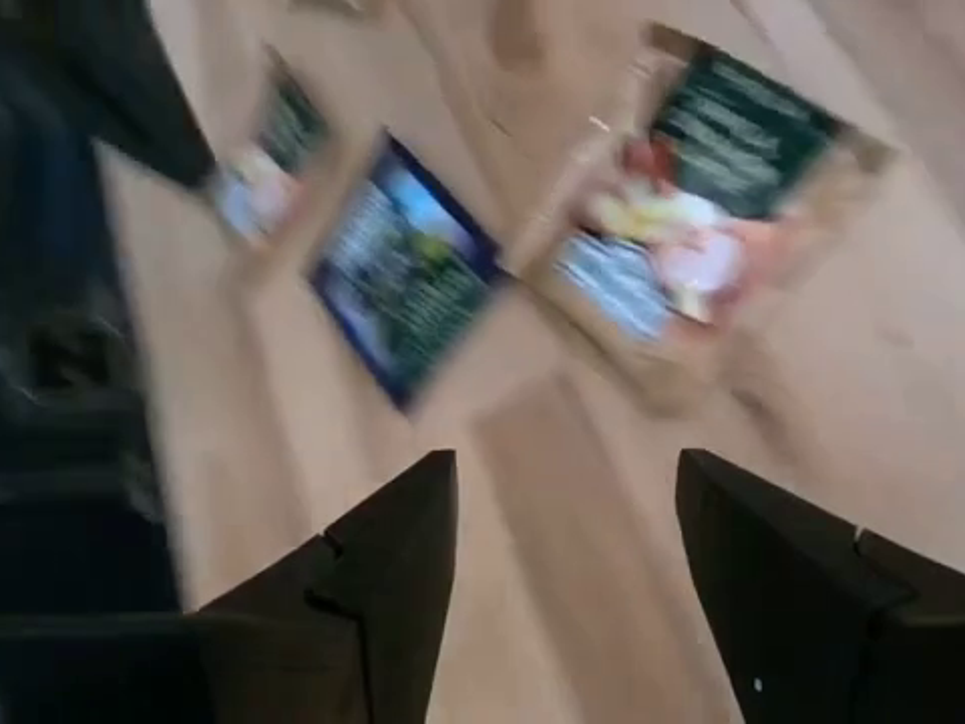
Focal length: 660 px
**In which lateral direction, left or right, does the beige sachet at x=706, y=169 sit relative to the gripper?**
right

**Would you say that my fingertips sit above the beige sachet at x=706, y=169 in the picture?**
no

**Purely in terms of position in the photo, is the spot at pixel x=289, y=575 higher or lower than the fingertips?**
lower

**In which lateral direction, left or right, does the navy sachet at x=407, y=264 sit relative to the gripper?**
left

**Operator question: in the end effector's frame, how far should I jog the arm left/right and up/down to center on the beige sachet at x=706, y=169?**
right 3.4 centimeters, up 4.4 centimeters

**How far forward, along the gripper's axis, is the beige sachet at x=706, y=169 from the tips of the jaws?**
about 6.5 centimeters

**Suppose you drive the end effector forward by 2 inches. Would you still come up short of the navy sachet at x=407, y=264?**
yes

